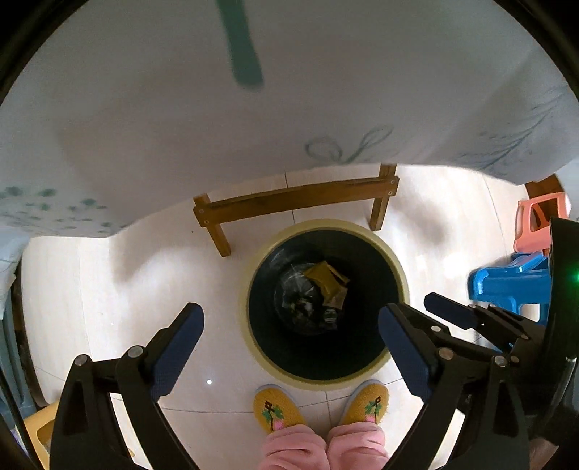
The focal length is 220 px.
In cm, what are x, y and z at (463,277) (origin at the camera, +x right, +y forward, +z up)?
(54.6, 53.4, -10.4)

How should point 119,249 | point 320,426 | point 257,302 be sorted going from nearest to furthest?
point 257,302 → point 320,426 → point 119,249

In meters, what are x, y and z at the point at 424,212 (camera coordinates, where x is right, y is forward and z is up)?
(0.404, 0.570, 0.096)

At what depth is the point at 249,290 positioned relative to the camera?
29.3cm

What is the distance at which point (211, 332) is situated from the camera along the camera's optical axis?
0.51 meters

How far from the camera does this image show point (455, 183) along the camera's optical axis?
1.944 ft

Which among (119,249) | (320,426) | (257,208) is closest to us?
(257,208)

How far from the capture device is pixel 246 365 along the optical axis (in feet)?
1.62

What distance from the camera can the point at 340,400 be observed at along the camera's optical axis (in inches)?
18.66

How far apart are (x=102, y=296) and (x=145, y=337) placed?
0.21m

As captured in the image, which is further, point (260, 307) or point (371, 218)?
point (371, 218)

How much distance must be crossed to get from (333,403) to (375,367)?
32.5cm

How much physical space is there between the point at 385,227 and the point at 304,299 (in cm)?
29.0

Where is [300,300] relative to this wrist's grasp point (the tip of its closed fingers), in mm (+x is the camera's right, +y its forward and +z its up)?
(27, 359, -92)

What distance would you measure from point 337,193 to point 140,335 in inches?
24.99

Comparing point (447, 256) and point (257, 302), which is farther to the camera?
point (447, 256)

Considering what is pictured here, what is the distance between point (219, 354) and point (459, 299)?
2.332ft

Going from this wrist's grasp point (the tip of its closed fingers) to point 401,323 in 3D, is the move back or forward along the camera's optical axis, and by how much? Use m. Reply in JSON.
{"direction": "back", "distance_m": 0.045}

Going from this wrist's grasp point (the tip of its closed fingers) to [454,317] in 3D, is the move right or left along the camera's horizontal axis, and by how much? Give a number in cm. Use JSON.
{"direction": "right", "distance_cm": 13.9}

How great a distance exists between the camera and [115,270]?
532mm

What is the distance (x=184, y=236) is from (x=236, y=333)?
0.29 metres

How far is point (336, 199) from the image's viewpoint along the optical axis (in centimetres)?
41.7

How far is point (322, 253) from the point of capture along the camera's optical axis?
44.0 centimetres

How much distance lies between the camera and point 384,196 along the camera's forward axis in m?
0.43

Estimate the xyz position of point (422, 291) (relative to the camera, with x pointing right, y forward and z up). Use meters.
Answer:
(0.373, 0.528, -0.130)

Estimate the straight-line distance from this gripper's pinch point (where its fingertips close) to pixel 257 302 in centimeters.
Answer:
22.8
